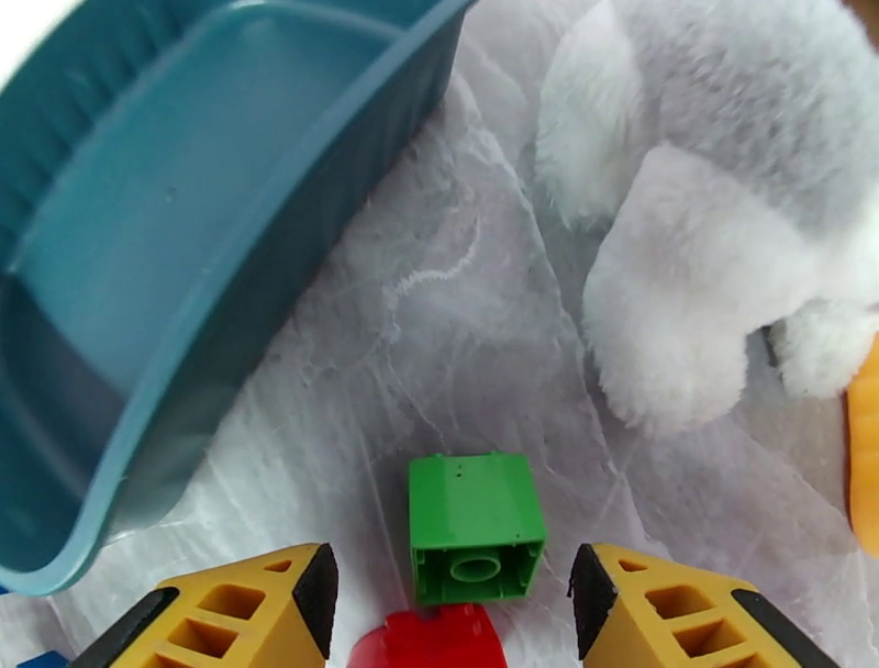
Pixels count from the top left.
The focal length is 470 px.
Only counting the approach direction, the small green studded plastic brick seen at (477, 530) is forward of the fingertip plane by 0.01 m.
